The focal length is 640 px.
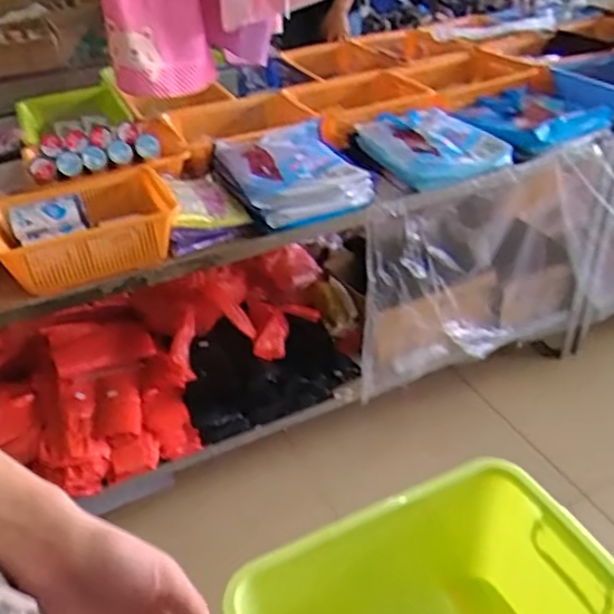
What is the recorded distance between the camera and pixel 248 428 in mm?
1725

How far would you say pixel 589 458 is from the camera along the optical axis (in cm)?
214.7

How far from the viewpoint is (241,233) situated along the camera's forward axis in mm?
1464

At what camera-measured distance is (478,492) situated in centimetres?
106.7

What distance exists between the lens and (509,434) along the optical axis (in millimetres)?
1921

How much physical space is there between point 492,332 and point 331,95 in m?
0.921

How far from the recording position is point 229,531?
1615mm

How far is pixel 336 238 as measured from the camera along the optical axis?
2201mm

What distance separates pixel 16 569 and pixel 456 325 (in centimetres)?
168.9

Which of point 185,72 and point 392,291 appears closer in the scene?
point 185,72

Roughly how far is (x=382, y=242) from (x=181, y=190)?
2.393 feet

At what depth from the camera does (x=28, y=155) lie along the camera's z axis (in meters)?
1.666

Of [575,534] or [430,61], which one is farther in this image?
[430,61]

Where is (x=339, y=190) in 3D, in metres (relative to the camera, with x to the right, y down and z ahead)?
(0.076, -0.268, 1.472)

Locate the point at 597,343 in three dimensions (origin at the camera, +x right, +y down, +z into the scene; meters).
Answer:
(1.092, 0.136, 2.407)

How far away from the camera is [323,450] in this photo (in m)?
1.915

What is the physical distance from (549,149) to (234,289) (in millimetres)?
975

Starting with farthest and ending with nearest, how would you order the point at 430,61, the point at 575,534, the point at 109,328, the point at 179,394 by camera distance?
the point at 430,61
the point at 109,328
the point at 179,394
the point at 575,534

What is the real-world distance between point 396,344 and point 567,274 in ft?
1.965

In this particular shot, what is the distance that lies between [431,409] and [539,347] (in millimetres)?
570

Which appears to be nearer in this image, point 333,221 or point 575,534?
point 575,534

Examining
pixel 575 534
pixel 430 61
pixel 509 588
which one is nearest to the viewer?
pixel 575 534

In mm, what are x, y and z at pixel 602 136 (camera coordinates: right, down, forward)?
(847, -488, 1839)
